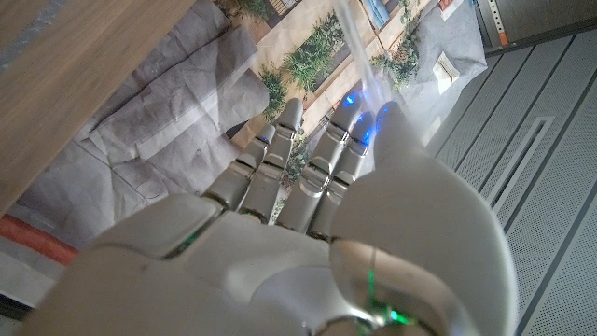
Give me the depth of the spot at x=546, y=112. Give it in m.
1.284 m.
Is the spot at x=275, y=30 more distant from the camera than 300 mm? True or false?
true
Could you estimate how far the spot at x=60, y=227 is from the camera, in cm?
47.4 cm.
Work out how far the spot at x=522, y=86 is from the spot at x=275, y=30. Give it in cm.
I'd say 191.1 cm.
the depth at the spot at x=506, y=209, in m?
Looks like 1.137 m.
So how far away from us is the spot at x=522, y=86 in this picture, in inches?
58.7 in, roughly.
